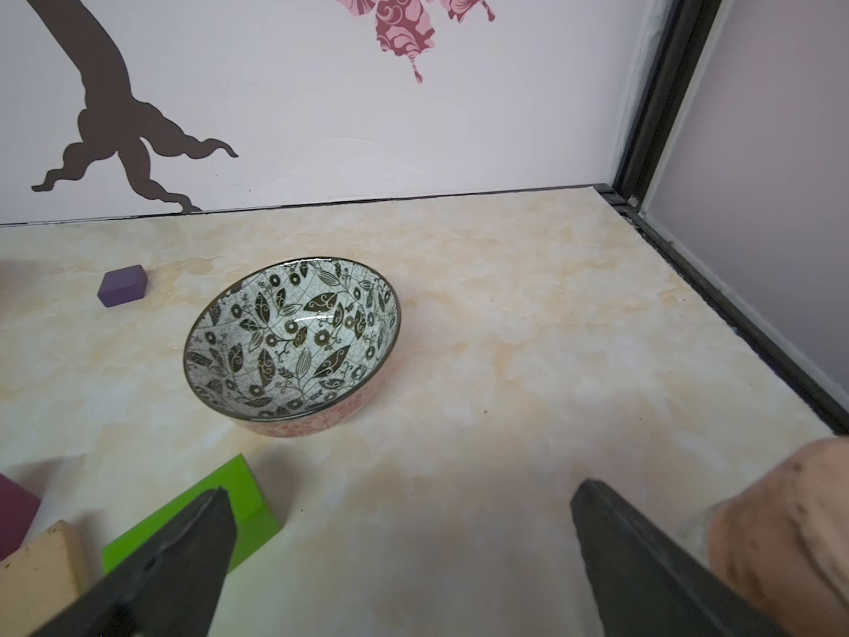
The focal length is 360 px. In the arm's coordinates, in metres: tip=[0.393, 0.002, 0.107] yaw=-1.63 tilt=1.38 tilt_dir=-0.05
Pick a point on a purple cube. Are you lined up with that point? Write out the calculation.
Purple cube: at (123, 286)
Spot straight below the gripper: (417, 626)
Gap right in the picture: about -0.250 m
Gap up in the picture: about 0.210 m
Picture right, in the arm's axes = (cos(yaw), sin(yaw)) = (cos(-1.63), sin(-1.63)) = (-0.059, -0.998)
Picture up, in the arm's axes = (-sin(yaw), cos(yaw)) = (0.998, -0.059)
Move = gap right * picture right + gap up * picture up = -0.250 * (-0.059, -0.998) + 0.210 * (0.998, -0.059) = (0.224, 0.237) m
Target = tip + move = (0.393, 0.002) + (0.224, 0.237) = (0.617, 0.239) m
Length of the move = sqrt(0.224^2 + 0.237^2) = 0.326 m
Lined up (within 0.02 m)? 0.326 >= 0.02, so no
